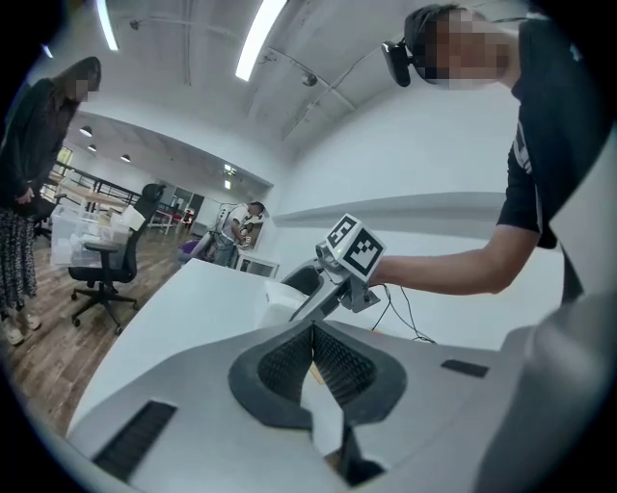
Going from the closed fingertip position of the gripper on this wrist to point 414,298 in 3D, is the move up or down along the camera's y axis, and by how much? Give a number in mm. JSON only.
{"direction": "down", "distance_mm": 223}

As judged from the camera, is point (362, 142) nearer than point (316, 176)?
Yes

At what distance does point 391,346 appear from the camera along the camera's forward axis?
66mm

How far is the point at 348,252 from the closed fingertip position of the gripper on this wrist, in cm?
9.8

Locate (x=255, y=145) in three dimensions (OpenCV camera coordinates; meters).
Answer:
(-1.075, -2.017, 2.464)

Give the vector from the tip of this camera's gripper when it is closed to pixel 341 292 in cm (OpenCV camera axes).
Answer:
(3.7, 1.2, 9.0)

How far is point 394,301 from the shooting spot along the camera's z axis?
739 millimetres

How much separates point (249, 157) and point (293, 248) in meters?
2.077

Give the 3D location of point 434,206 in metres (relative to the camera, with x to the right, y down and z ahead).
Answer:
(0.701, -0.227, 0.658)

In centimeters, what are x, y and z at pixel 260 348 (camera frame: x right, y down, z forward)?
(-2.7, 5.6, 6.8)

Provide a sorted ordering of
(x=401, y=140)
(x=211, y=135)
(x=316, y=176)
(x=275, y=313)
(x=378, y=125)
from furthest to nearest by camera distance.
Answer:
(x=211, y=135) > (x=316, y=176) > (x=378, y=125) > (x=401, y=140) > (x=275, y=313)

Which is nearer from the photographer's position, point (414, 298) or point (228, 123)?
point (414, 298)

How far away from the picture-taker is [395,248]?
2.732 feet

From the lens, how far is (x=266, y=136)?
2.529 meters

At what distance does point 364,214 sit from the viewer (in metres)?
1.117

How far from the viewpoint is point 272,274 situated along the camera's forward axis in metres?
2.107

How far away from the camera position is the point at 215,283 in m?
0.595

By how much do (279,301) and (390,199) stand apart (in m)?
0.899

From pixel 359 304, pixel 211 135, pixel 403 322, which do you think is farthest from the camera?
pixel 211 135

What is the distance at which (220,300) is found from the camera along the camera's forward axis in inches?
18.27

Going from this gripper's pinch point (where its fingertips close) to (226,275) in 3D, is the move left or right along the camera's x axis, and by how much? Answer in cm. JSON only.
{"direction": "left", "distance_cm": 48.5}

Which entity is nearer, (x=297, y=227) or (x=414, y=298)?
(x=414, y=298)

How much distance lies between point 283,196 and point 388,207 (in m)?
2.032

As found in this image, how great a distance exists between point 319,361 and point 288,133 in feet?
10.967

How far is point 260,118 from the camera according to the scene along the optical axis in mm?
2351

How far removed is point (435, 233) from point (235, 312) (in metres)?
1.009

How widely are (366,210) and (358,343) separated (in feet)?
3.773
